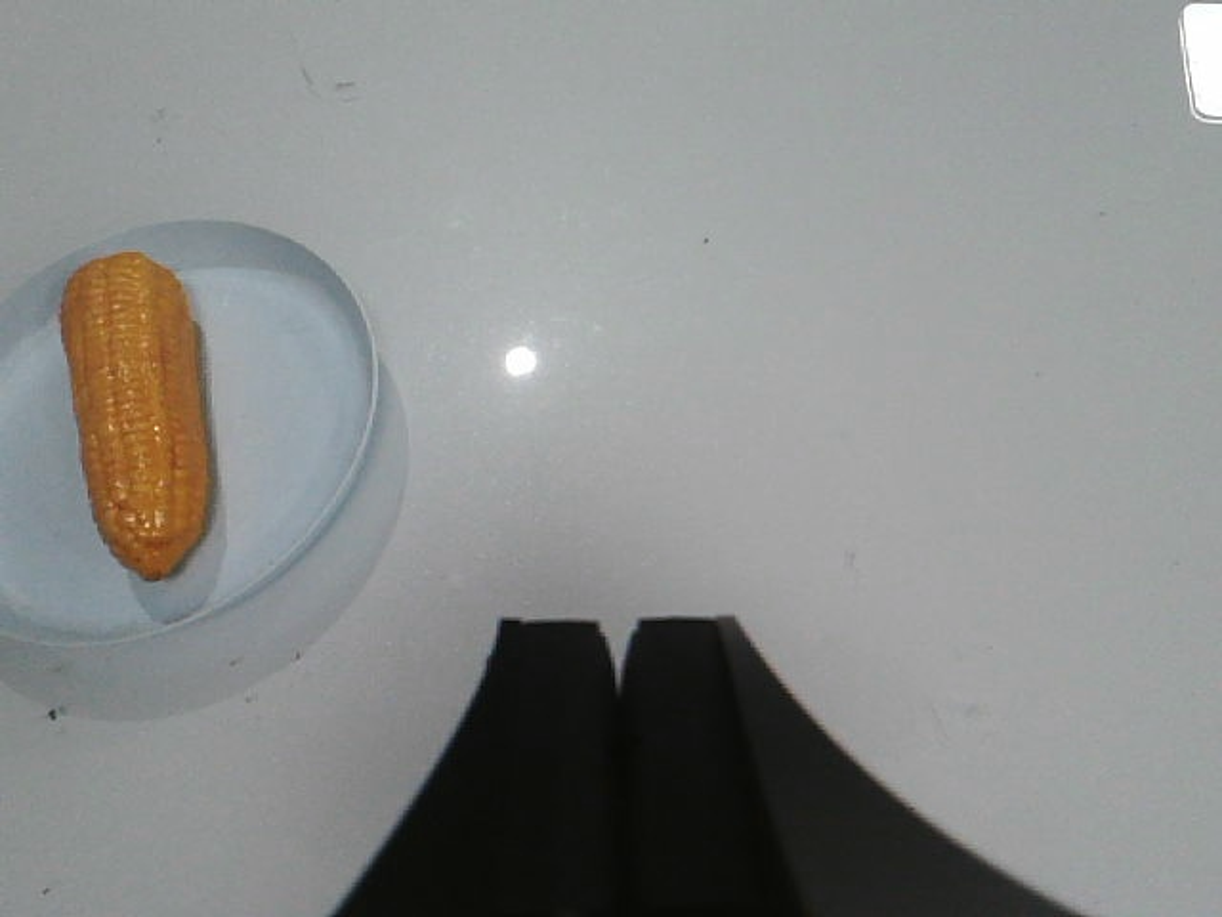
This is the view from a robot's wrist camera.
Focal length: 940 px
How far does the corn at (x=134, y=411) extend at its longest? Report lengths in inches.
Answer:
Roughly 5.1 in
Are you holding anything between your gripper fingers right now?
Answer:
No, nothing.
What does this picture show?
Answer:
It shows an orange-yellow ear of corn in a round, pale blue dish on a light grey surface, with your dark gripper at the bottom edge.
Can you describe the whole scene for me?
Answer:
A round, pale blue dish holding an orange-yellow corn cob sits at the left of a light grey surface, partly cut off by the edge of the view. Your two dark gripper fingers reach in from the bottom, and a small bright spot of light reflects off the surface. Part of a white shape with rounded corners shows at the top right, and a few small specks and scuffs mark the surface.
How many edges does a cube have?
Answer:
Twelve
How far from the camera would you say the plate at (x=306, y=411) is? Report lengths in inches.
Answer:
Roughly 15.0 in
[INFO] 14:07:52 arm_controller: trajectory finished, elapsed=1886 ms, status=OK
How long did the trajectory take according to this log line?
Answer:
1886 ms
